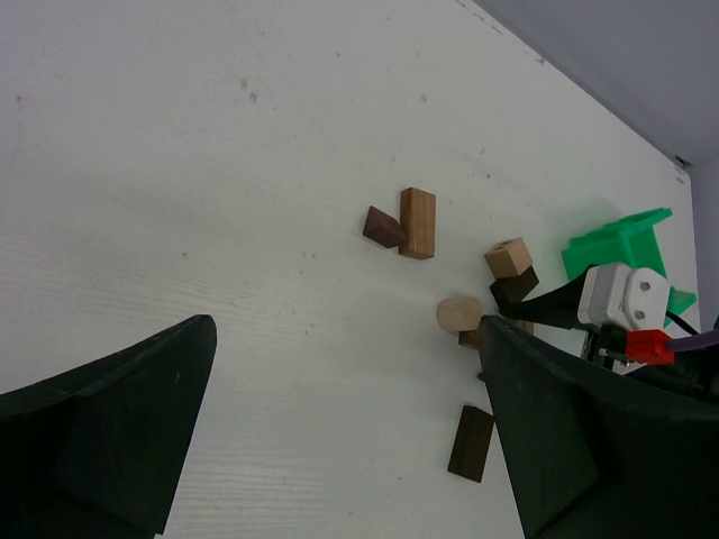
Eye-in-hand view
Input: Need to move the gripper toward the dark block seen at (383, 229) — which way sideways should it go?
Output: right
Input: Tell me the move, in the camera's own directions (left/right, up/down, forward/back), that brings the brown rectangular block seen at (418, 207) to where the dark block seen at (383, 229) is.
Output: left 1.3 inches, down 0.9 inches, back 1.2 inches
